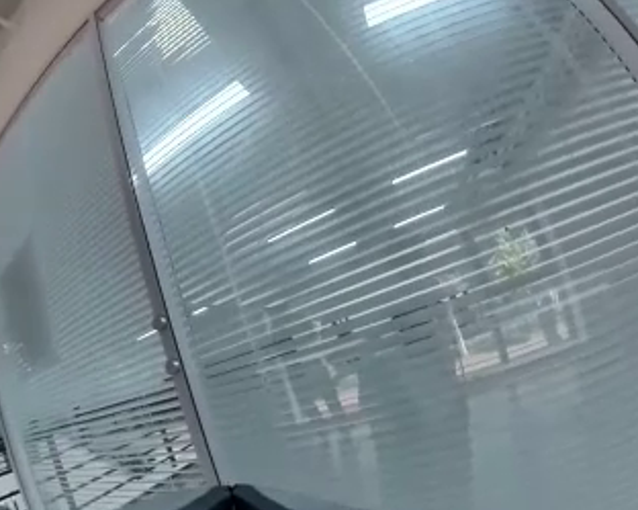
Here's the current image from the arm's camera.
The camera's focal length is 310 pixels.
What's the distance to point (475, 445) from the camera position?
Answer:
Maybe 0.466 metres.
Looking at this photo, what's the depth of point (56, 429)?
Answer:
Depth: 0.686 metres.
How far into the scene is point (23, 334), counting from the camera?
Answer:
It's roughly 0.801 metres from the lens.
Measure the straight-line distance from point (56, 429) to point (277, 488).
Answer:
They're about 0.849 metres apart.
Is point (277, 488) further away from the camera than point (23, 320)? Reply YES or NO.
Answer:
NO
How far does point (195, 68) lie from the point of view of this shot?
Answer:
I'd estimate 0.745 metres.
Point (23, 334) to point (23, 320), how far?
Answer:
Around 0.058 metres.
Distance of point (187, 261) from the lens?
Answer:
It's roughly 0.645 metres from the lens.
